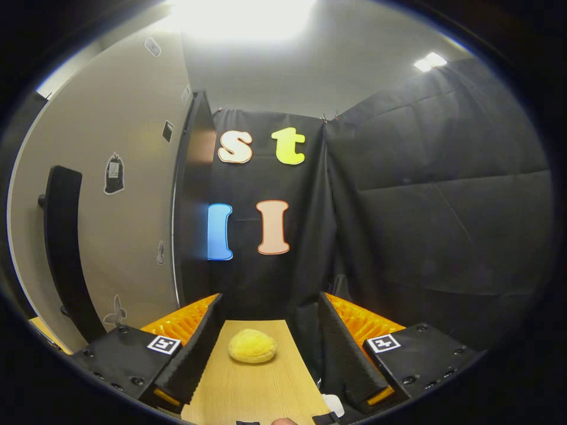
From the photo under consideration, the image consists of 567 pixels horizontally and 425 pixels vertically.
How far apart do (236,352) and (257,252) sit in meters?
0.530

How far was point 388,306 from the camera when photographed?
1.702ft

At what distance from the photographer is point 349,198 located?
78.7 cm

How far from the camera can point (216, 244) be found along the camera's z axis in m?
0.788

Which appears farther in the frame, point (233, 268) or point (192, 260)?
point (233, 268)

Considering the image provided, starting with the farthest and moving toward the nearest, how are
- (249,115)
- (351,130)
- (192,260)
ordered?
(249,115) > (351,130) > (192,260)

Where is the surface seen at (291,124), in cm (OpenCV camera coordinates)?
(5.3, -56.7, 97.4)

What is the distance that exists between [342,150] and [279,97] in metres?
0.598

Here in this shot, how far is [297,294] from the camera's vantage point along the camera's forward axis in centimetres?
88.0

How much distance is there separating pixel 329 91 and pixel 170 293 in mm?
1321

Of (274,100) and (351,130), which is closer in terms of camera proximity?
(351,130)

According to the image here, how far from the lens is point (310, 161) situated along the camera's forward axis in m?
0.972

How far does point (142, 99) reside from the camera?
0.562ft

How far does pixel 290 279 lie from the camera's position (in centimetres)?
89.6

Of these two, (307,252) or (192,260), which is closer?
(192,260)

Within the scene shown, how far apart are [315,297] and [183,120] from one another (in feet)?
3.129

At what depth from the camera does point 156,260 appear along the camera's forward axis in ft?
0.876

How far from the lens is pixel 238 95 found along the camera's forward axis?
36.50 inches

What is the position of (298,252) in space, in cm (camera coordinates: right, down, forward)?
(7.6, 22.4, 91.5)

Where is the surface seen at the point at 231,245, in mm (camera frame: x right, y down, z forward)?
(-241, 173, 840)

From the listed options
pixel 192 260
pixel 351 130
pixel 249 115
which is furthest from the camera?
pixel 249 115

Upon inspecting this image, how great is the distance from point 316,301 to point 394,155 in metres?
0.810

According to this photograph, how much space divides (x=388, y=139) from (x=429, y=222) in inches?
14.60
